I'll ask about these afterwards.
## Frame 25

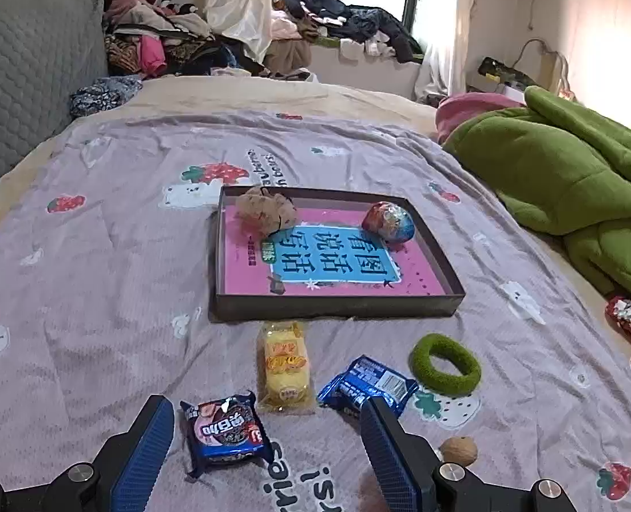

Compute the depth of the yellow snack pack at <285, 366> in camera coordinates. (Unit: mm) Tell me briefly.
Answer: Somewhere near 300 mm.
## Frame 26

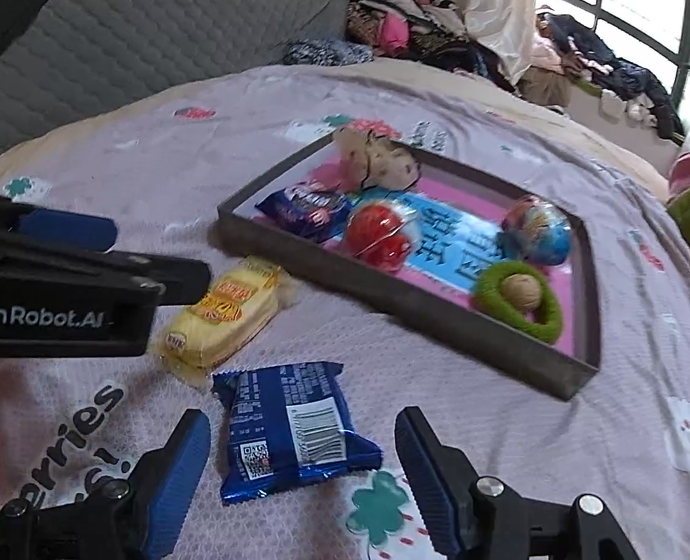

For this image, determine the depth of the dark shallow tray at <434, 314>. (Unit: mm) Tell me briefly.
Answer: It's about 232 mm away.
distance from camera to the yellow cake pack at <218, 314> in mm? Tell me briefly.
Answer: 198 mm.
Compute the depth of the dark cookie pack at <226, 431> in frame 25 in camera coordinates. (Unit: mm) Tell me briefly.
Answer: 238 mm, roughly.
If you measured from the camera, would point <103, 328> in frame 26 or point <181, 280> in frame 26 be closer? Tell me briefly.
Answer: Point <103, 328> in frame 26.
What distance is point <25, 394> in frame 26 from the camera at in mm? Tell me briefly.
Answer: Looks like 147 mm.
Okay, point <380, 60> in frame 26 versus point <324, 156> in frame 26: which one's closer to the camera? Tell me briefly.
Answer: Point <324, 156> in frame 26.
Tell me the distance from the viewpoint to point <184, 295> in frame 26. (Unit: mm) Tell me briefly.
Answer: 138 mm or so.
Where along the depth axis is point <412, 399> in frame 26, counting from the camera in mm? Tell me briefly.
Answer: 195 mm, roughly.
